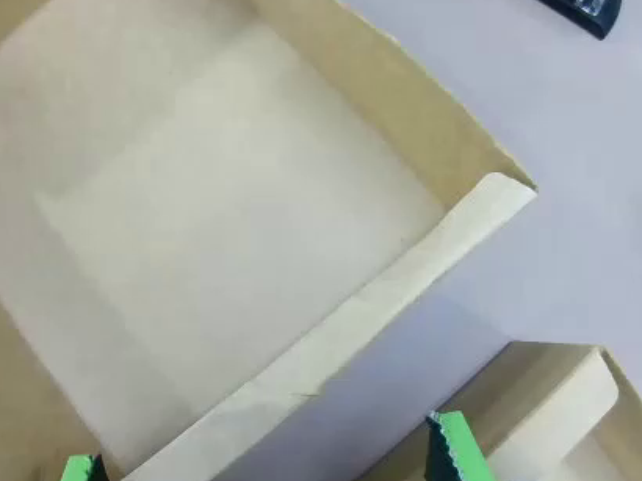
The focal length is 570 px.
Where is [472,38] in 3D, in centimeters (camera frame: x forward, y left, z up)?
(25.9, -7.5, 9.8)

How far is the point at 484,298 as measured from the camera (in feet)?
0.782

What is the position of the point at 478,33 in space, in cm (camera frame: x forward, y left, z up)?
(25.9, -7.8, 10.1)

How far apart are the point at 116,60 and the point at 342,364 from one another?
7.49 inches

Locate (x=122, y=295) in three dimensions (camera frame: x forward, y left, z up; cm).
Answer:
(23.8, 8.6, -2.3)

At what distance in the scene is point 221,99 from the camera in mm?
252

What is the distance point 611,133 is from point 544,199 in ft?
0.175

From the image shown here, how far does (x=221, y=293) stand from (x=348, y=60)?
110 millimetres

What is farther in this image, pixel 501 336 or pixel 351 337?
pixel 501 336

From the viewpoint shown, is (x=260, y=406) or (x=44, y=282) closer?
(x=260, y=406)

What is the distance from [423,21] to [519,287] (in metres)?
0.132

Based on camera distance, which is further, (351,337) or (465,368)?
(465,368)

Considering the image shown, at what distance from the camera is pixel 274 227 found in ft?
0.793

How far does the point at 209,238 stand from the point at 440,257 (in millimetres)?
116

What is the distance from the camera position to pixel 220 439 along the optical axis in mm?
150

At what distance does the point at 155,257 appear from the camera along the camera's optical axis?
0.788ft

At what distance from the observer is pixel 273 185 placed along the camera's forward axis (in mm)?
245

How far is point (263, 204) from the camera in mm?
244

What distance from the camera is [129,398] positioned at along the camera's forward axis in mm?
230

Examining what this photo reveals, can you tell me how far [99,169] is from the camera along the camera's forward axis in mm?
247

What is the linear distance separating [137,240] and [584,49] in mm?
238
